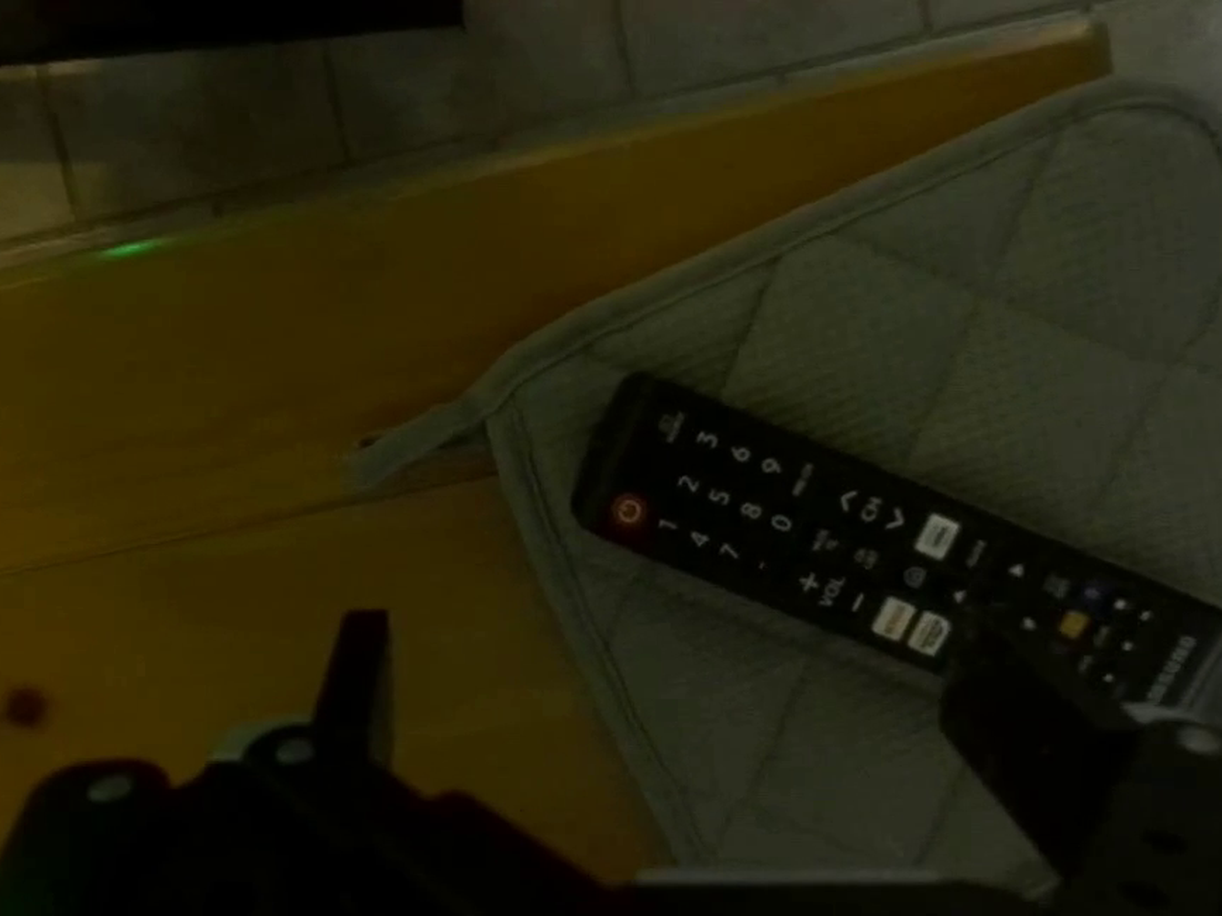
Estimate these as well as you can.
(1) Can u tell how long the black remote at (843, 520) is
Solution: around 17.3 cm
